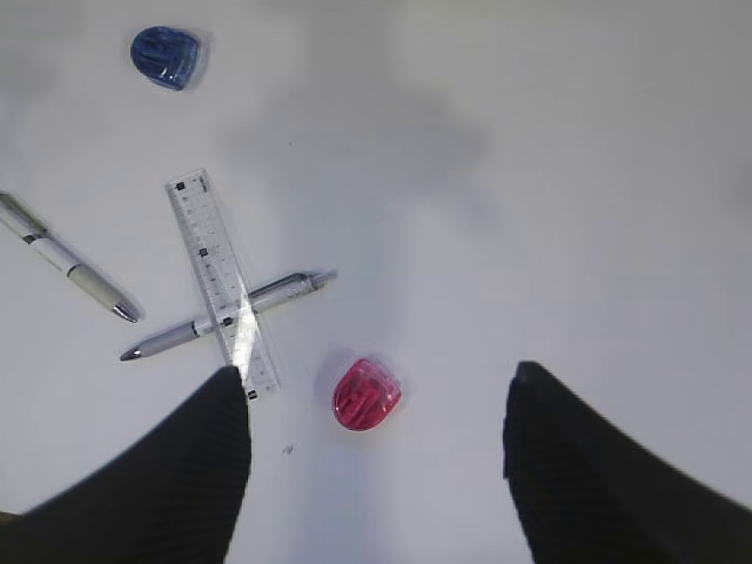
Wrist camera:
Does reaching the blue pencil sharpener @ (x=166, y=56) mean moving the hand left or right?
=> Left, judging by the image.
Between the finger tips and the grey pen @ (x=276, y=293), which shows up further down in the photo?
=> In the photo, the finger tips appear further down.
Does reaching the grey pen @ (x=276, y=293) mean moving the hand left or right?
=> Left, judging by the image.
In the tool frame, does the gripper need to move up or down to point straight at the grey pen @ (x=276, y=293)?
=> Go down.
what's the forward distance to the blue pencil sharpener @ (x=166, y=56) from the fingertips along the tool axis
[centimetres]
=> Close to 31.2 centimetres.
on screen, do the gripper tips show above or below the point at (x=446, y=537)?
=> The gripper tips appear above the point at (x=446, y=537) in the picture.
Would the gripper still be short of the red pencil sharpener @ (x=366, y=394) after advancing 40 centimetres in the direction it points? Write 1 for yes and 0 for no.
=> 0
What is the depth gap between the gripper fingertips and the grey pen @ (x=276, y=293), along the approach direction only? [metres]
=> That'd be 0.238 metres.
